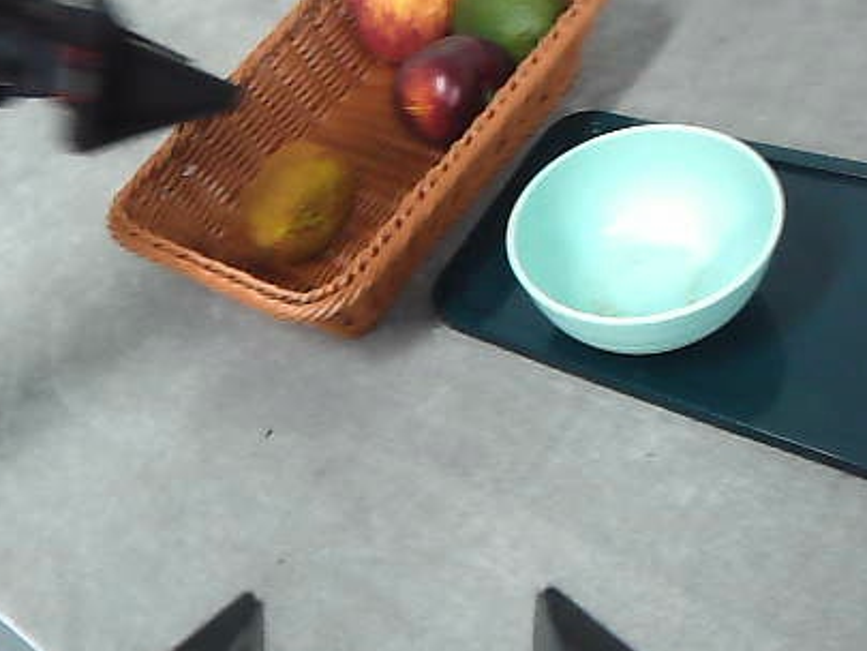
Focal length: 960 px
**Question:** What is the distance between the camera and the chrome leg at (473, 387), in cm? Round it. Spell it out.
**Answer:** no chrome leg visible

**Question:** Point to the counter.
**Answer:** (399, 459)

